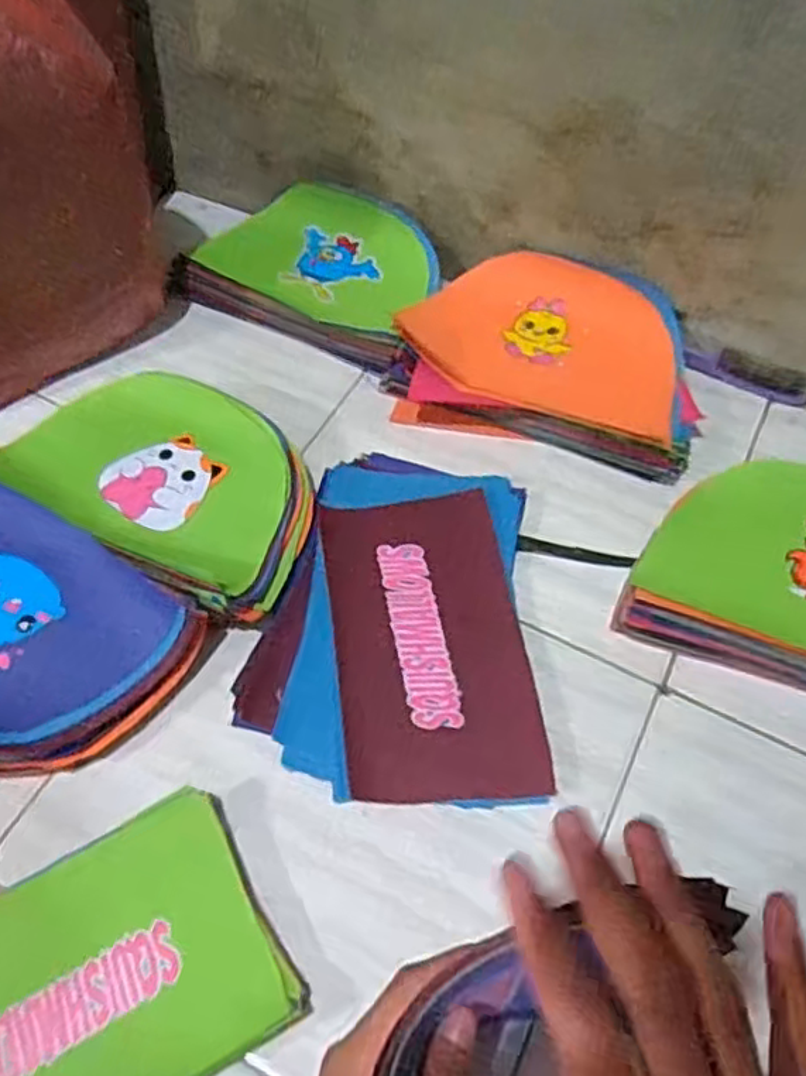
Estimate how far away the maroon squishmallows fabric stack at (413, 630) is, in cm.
72.6
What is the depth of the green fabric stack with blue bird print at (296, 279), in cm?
95.2
